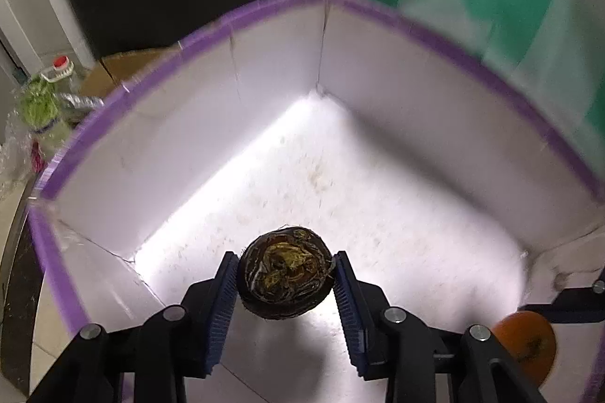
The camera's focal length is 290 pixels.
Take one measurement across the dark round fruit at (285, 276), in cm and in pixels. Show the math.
Actual size ≈ 3.6 cm
Edge pixels: (273, 230), (296, 316)
Size in pixels = √((296 − 273)² + (316 − 230)²) = 89 px
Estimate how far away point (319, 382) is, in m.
0.161
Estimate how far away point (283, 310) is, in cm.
10.4
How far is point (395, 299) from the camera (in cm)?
18.7
